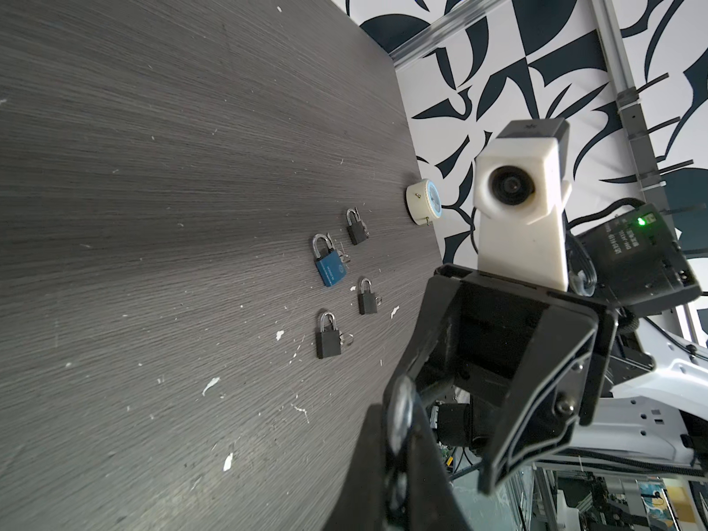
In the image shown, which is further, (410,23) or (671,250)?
(410,23)

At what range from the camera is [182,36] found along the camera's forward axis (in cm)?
30.7

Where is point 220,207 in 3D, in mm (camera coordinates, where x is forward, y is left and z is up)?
(302, 125, 53)

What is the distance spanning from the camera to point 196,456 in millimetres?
249

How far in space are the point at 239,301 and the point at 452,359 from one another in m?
0.208

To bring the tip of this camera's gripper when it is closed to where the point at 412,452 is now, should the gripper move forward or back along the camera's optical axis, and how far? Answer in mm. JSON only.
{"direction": "back", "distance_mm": 21}

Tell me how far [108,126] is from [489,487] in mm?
321

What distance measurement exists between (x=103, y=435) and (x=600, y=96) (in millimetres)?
866

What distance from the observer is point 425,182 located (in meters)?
0.609

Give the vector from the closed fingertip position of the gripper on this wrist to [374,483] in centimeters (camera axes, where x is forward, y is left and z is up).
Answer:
(-3.3, 0.7, 0.6)

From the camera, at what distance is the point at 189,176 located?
0.939ft

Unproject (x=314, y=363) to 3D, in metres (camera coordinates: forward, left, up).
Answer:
(0.355, 0.041, -0.105)

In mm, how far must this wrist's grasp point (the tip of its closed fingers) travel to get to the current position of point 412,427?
15

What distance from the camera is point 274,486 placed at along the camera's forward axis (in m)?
0.290

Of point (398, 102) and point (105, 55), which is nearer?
point (105, 55)

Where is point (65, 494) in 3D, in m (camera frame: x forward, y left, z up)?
(0.199, 0.162, -0.122)

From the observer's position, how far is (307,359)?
1.141 ft

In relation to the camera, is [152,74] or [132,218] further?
[152,74]

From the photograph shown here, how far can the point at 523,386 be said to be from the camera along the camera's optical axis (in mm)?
111

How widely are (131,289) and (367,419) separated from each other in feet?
0.746

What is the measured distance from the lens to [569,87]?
0.578m

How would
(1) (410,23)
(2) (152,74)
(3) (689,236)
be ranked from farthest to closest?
1. (1) (410,23)
2. (3) (689,236)
3. (2) (152,74)

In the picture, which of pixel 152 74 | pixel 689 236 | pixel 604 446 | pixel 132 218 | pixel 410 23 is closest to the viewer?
pixel 132 218

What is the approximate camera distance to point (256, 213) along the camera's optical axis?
0.333 meters

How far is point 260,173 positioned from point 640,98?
0.719 m

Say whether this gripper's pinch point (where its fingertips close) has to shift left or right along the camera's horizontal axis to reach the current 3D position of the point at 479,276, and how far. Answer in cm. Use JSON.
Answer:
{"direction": "right", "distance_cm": 6.5}

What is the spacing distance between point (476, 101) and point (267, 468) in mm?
788
